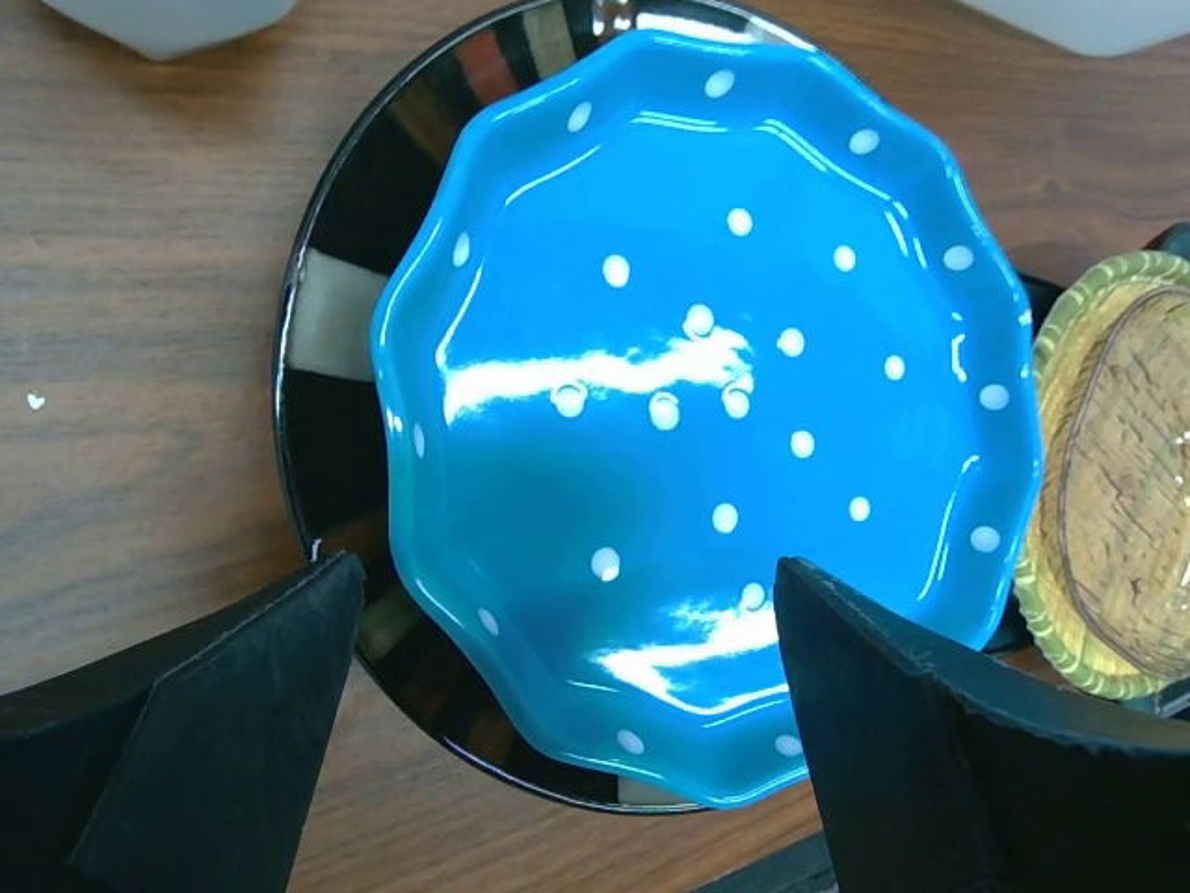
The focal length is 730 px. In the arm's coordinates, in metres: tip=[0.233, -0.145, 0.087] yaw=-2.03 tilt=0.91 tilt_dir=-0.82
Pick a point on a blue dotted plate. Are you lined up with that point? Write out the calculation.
Blue dotted plate: at (700, 330)
Where the gripper would land if lowered vertically: (521, 553)
Gap right in the picture ≈ 0.050 m
Gap up in the picture ≈ 0.057 m
Picture right, in the arm's axes = (cos(yaw), sin(yaw)) = (cos(-2.03), sin(-2.03)) = (-0.443, -0.896)
Picture up, in the arm's axes = (-sin(yaw), cos(yaw)) = (0.896, -0.443)
Move = gap right × picture right + gap up × picture up = 0.050 × (-0.443, -0.896) + 0.057 × (0.896, -0.443) = (0.029, -0.070) m
Goal = tip + move = (0.233, -0.145) + (0.029, -0.070) = (0.262, -0.215) m
Length of the move = √(0.029² + (-0.070)²) = 0.076 m
Lined up (within 0.02 m)? 0.076 ≥ 0.02, so no
